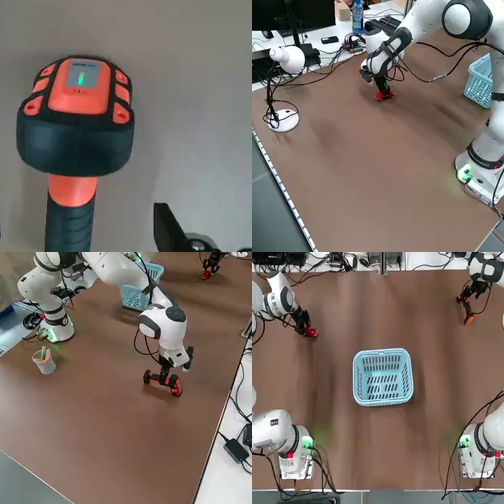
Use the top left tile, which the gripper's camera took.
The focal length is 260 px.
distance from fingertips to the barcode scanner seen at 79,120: 5.4 centimeters
